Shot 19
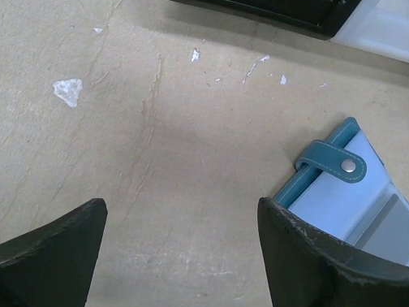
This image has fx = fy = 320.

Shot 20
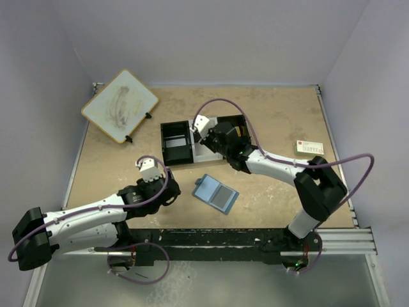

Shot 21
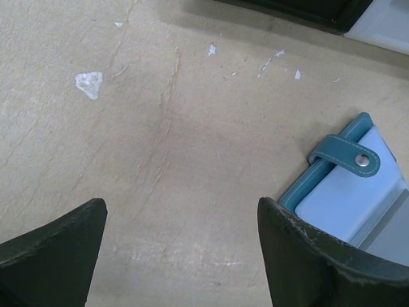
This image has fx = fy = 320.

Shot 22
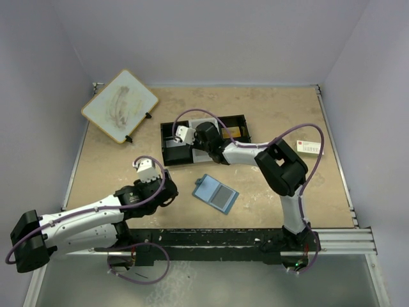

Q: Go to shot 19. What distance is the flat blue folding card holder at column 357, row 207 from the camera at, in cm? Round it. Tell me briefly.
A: Maybe 26 cm.
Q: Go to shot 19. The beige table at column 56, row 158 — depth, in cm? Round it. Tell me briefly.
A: About 19 cm from the camera.
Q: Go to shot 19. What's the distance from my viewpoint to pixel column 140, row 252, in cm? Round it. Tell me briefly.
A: I'd estimate 21 cm.
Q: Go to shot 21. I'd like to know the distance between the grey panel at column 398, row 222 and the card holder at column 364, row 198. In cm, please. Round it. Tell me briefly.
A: It's about 4 cm.
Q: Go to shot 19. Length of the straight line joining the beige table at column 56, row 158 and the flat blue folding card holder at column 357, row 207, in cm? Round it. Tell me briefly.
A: 23 cm or so.
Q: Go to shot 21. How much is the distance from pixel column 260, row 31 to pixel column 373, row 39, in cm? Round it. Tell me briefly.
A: approx 8 cm
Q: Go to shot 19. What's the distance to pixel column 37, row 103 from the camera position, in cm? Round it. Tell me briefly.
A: 18 cm from the camera.
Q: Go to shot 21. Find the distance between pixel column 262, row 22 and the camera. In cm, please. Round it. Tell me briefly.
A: I'd say 23 cm.
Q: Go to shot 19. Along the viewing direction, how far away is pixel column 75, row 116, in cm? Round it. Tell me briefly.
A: Looks like 19 cm.
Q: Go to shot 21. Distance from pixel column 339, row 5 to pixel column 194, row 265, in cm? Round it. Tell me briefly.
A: Around 20 cm, point to point.
